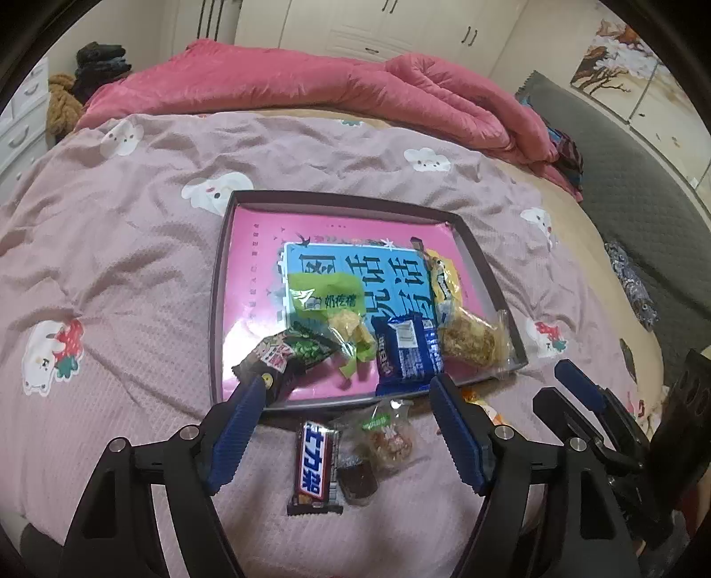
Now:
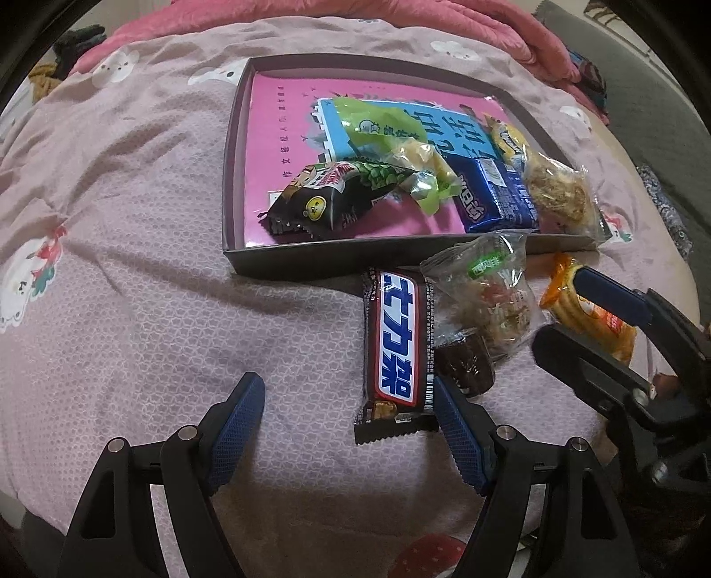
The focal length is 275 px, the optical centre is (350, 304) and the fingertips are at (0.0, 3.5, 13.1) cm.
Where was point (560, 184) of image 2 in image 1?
[471, 336]
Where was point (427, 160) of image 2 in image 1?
[351, 333]
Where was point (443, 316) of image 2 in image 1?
[350, 445]
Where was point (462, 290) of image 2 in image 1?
[357, 436]
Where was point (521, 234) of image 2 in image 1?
[407, 401]
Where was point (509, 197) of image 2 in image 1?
[417, 356]
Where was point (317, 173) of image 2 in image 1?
[270, 348]
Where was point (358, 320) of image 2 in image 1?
[291, 446]
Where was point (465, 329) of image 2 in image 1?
[360, 457]
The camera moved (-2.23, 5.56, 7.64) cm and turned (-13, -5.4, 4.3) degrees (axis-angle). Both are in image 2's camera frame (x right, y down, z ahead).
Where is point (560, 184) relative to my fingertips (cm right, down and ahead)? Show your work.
Same point in image 1: (471, 336)
Lens distortion: too large to triangulate
Estimated depth ≈ 14.2 cm
Right of the camera ≈ 15.3 cm
Down from the camera ≈ -8.8 cm
Offset = (right, down, depth) − fingertips = (15.3, -8.8, 14.2) − (0.0, 3.5, 13.1) = (15.3, -12.3, 1.1) cm
Between the fingers? no
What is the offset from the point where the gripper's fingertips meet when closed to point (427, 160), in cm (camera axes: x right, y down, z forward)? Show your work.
Same point in image 1: (351, 333)
Lens distortion: too large to triangulate
Estimated depth ≈ 13.5 cm
Right of the camera ≈ 4.3 cm
Down from the camera ≈ -8.1 cm
Offset = (right, down, depth) − fingertips = (4.3, -8.1, 13.5) − (0.0, 3.5, 13.1) = (4.3, -11.6, 0.4) cm
Between the fingers? no
